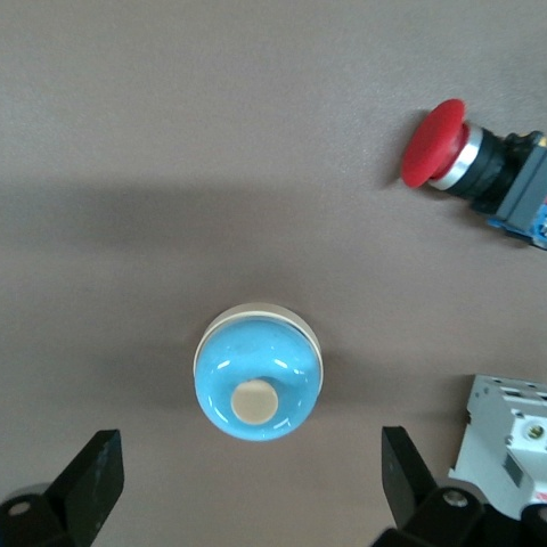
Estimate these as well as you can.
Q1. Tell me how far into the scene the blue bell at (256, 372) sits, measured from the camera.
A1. 18.9 centimetres.

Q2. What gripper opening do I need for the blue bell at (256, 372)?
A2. 5.9 centimetres.

